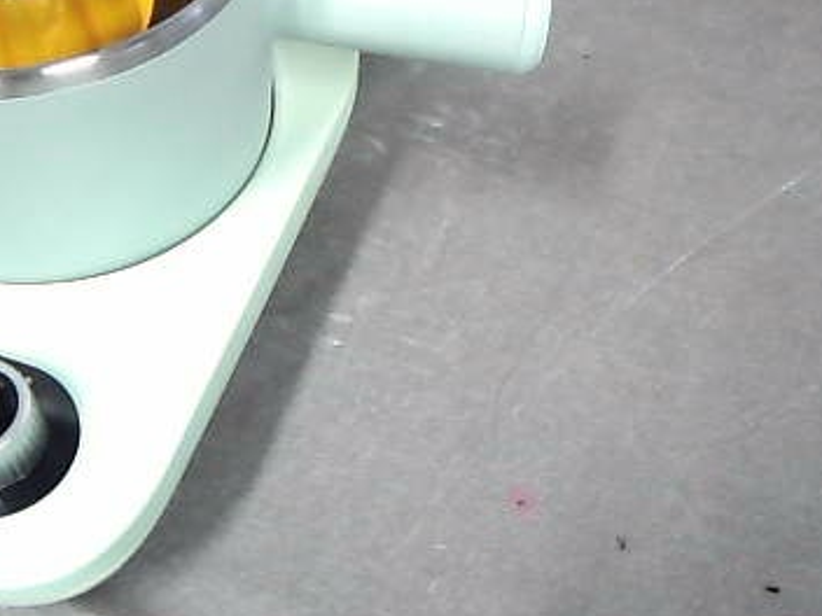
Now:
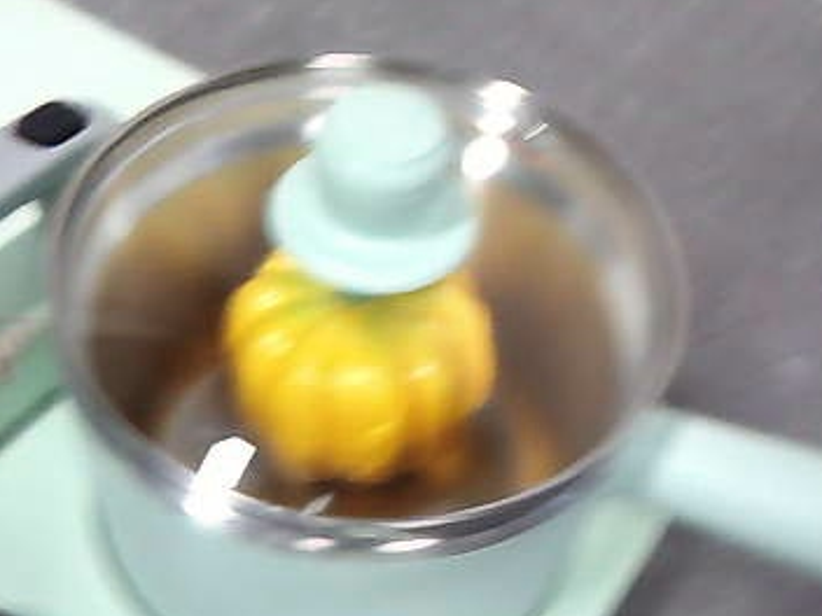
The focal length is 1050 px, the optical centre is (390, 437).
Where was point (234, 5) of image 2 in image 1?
out of view
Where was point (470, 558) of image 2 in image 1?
[136, 77]
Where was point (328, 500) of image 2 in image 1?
hidden
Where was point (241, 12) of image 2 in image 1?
out of view
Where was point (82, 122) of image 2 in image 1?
out of view
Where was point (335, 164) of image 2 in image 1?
out of view
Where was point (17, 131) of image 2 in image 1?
out of view
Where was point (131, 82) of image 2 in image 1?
out of view
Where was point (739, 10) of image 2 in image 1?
out of view
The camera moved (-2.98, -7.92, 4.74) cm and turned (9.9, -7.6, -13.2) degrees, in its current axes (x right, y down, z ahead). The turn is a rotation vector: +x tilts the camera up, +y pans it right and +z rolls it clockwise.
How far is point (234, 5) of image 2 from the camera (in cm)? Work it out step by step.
In image 1: out of view, so can't triangulate
Depth ~ 56.2 cm
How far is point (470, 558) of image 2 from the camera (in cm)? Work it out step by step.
In image 1: (136, 77)
Lens distortion: small
Without the rotation = (136, 77) rotated by (-9.9, 7.6, 13.2) degrees = (349, 244)
Shift in y = 244 - 558 = -314 px
Pixels from centre = 244 - 437 = -193 px
Depth = (focal length * move down - pixels from centre * move ahead) / shift = (1050 * (-7.92) - (-193) * 4.74) / (-314) = (-8316 - (-914.82)) / (-314) = -7401.18 / (-314) = 23.6 cm
